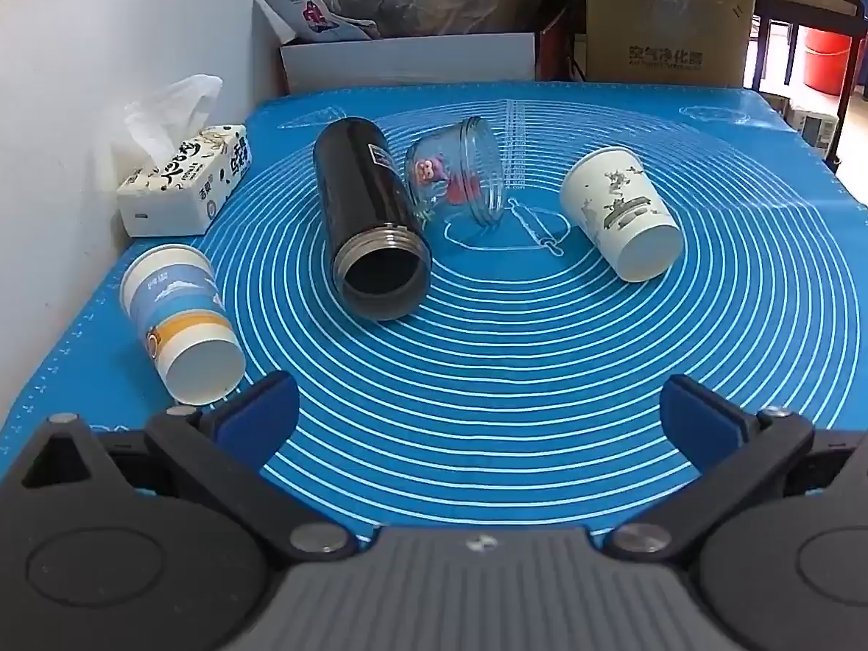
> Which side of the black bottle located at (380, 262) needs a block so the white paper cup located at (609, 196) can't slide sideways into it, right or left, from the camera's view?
Right
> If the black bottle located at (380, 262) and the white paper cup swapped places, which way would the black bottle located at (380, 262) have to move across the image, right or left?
Right
